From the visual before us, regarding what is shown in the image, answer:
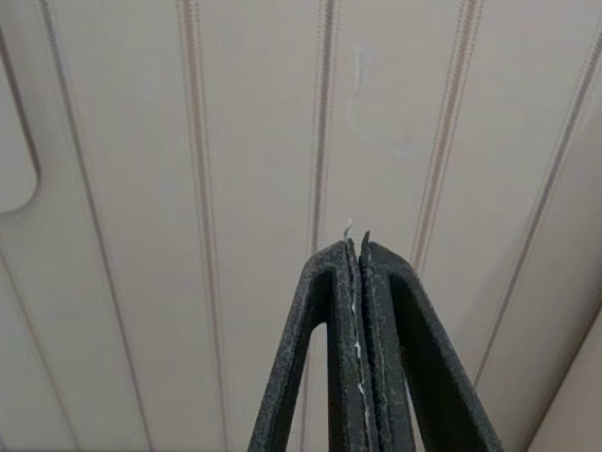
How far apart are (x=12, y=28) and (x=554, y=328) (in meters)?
0.74

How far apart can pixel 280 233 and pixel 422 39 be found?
10.79 inches

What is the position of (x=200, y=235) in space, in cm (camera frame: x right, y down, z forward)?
(-11.8, 1.3, 81.0)

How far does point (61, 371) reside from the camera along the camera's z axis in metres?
0.98

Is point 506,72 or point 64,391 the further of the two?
point 64,391

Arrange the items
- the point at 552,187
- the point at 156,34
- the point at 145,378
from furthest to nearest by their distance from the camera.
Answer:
1. the point at 145,378
2. the point at 552,187
3. the point at 156,34

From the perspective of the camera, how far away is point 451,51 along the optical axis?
25.97 inches

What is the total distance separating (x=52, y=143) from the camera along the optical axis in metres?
0.72

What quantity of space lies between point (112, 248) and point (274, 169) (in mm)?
226

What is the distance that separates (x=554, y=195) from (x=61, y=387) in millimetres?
734

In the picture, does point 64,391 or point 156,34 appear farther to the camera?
point 64,391

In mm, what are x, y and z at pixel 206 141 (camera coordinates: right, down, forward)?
(-98, -86, 724)

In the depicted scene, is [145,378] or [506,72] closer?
[506,72]

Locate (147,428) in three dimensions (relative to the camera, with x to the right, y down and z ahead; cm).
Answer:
(-24.7, 32.6, 108.5)

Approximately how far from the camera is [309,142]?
72.5 cm

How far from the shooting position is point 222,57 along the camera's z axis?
660mm

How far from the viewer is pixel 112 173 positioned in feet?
2.45

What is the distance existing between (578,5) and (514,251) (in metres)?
0.30

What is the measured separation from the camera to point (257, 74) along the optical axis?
67.2 cm

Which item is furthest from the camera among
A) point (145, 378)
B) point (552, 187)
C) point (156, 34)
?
point (145, 378)

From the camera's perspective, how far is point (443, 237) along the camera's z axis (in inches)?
32.17

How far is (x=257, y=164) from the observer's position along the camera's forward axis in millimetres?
743

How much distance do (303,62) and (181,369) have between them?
1.680 ft
